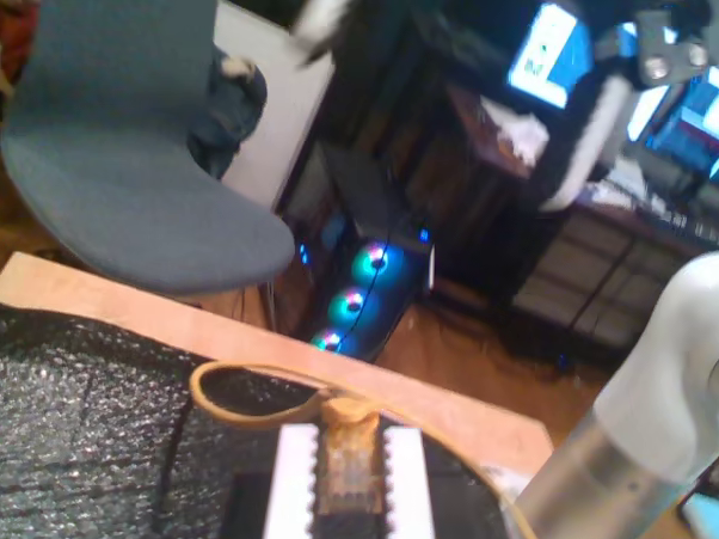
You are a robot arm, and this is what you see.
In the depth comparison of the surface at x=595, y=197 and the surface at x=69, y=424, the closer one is the surface at x=69, y=424.
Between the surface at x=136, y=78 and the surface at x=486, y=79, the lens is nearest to the surface at x=136, y=78.
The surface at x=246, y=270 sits 144 cm from the camera.
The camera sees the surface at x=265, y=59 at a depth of 209 cm.
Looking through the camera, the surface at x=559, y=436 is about 285 cm away.
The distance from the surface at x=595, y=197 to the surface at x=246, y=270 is 79 cm.
